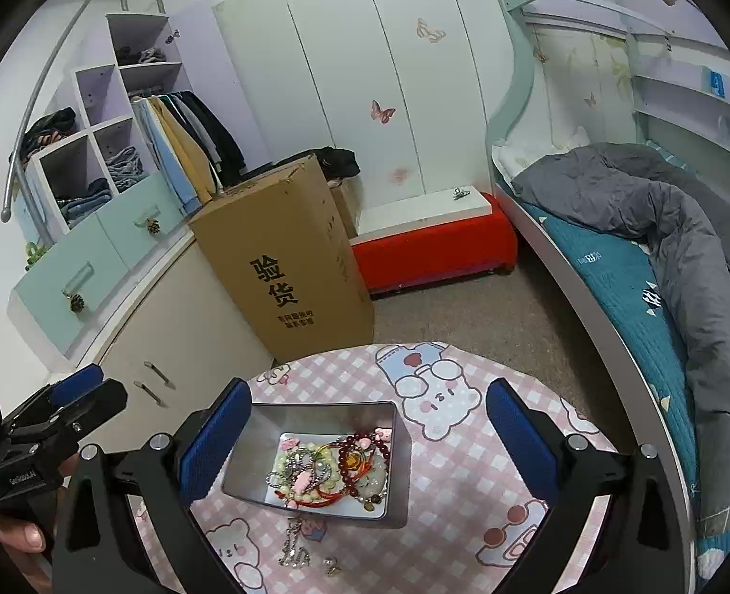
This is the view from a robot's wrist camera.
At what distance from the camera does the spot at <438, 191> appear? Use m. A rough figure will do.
Roughly 1.44 m from the viewpoint.

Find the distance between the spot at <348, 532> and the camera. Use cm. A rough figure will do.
It's about 19 cm away.

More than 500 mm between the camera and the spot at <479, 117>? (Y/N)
Y

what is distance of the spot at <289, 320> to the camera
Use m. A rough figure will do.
I'd estimate 1.11 m.

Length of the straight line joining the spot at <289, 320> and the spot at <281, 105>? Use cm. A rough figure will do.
It's about 104 cm.

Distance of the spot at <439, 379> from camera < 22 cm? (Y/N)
N

